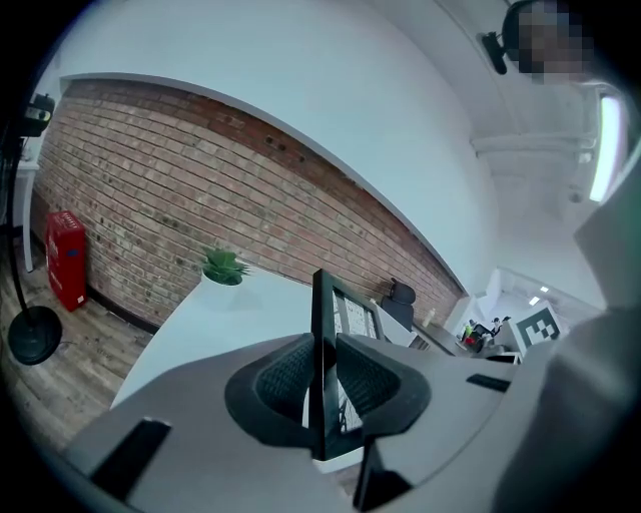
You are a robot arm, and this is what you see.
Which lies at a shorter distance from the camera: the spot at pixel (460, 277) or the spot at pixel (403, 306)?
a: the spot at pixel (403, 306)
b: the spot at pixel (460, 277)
a
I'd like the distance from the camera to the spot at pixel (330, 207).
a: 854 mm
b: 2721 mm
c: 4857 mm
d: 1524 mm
a
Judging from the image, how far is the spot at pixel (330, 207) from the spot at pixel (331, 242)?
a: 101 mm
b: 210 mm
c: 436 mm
b
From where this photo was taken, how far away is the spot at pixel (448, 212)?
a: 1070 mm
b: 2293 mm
a
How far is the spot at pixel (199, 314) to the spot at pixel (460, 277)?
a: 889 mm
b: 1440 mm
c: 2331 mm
c
